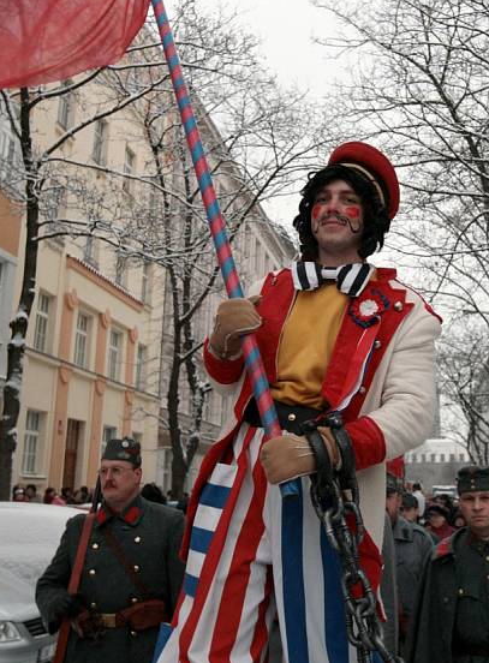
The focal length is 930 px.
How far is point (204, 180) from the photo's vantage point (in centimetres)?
291

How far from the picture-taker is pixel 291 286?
110 inches

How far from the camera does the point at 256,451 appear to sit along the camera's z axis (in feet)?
8.29

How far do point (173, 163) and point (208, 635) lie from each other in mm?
20423

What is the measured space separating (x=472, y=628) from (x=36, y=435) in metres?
22.4

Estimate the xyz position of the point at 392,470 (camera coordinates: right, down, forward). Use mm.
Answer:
(938, 879, 5900)

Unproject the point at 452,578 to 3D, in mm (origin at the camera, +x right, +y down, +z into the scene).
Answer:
(958, 1136, 4295)

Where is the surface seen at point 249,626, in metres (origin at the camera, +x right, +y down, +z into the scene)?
(0.01, 0.74, 2.36)

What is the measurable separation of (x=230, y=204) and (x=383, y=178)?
59.8 ft

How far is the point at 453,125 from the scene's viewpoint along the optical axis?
13338 mm

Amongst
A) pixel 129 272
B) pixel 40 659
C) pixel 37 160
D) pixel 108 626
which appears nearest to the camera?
pixel 108 626

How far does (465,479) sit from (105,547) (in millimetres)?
1854

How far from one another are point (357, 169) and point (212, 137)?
18.0m

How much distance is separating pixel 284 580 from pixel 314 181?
4.16 ft

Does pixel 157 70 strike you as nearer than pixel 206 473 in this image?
No

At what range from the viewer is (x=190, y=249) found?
18.3 meters

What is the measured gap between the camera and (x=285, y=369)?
264cm

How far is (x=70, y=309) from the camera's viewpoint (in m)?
27.5

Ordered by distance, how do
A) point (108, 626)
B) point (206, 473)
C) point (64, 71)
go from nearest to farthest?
point (206, 473) < point (64, 71) < point (108, 626)

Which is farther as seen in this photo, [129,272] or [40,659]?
[129,272]

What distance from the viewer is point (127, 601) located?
15.3 ft

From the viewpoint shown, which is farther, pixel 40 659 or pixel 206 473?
pixel 40 659

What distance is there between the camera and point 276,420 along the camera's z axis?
2.45 m
